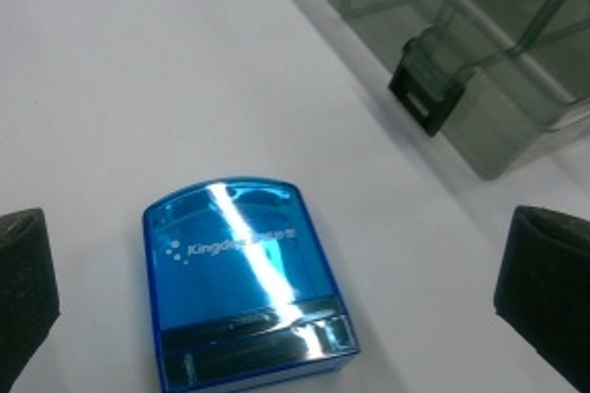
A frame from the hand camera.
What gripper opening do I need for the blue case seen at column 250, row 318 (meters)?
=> Probably around 0.048 m.
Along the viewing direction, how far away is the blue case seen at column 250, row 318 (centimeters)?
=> 11.4 cm from the camera.
